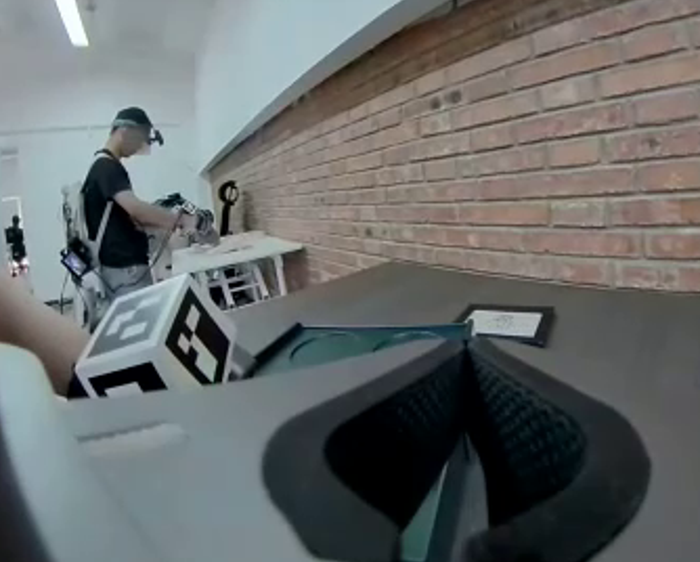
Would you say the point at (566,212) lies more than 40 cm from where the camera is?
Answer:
Yes.
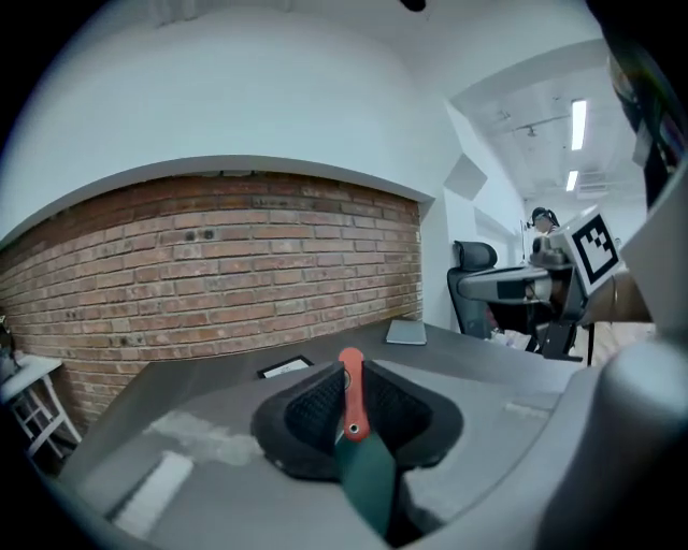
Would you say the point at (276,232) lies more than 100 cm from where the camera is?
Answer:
No.
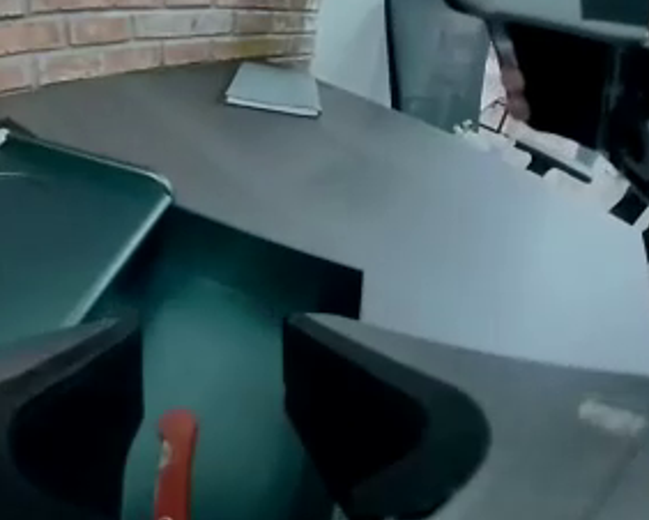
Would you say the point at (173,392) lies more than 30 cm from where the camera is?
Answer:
No.
